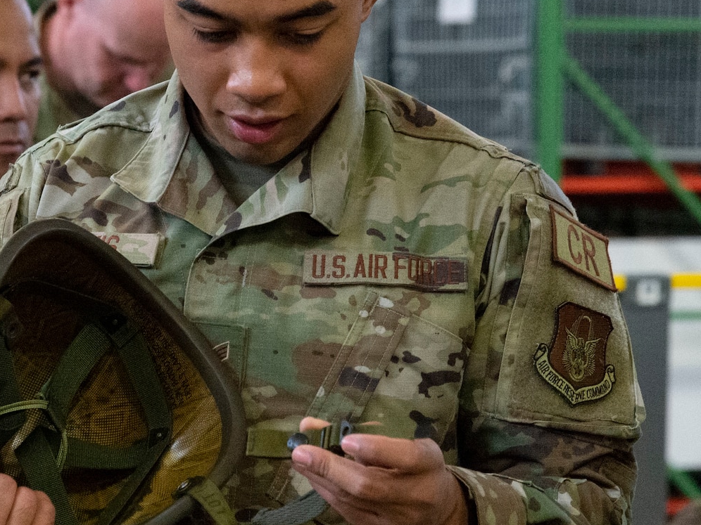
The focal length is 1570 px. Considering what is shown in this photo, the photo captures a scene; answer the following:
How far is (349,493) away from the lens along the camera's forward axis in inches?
46.6

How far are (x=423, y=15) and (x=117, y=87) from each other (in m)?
2.59

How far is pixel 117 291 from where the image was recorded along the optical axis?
55.8 inches

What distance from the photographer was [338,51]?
1374 mm

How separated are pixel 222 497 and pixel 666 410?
1863mm

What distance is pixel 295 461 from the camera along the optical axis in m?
1.20

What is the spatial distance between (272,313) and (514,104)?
4005 mm

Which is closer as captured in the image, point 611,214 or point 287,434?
point 287,434

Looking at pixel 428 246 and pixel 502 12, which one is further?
pixel 502 12

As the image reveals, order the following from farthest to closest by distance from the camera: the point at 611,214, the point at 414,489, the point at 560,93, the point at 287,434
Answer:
1. the point at 611,214
2. the point at 560,93
3. the point at 287,434
4. the point at 414,489

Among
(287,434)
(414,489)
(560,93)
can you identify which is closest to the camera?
(414,489)

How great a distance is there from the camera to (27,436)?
137 centimetres

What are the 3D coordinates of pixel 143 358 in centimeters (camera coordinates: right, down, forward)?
(-19, 9, 143)

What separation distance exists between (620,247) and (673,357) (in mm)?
414

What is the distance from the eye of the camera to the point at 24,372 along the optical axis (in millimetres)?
1419

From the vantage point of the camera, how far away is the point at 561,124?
17.8 ft

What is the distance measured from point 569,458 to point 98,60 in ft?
5.92

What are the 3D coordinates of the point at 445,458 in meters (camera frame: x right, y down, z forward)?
(0.09, 0.18, 1.43)

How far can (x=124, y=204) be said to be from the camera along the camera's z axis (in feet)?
4.81

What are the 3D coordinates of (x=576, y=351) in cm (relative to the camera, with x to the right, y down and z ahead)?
(20, 8, 139)

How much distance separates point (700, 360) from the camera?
546 cm

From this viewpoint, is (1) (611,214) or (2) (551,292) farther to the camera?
(1) (611,214)

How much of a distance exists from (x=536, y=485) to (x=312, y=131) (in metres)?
0.38
